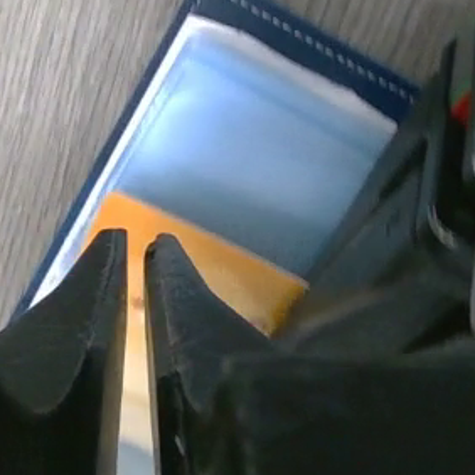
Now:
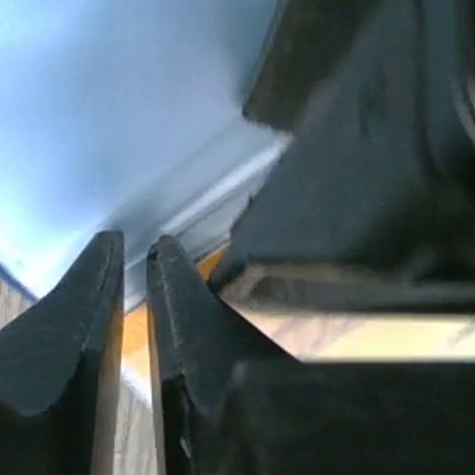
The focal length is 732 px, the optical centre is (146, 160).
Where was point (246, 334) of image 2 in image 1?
on the gripper
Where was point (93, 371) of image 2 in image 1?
on the gripper
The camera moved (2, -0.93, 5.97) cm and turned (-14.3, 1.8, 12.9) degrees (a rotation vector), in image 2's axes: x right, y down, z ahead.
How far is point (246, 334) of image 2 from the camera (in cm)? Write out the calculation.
In image 1: it moves with the camera, so can't triangulate
Estimated depth ≈ 9.1 cm
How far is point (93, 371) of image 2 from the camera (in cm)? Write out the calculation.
In image 1: it moves with the camera, so can't triangulate
Estimated depth ≈ 9.0 cm
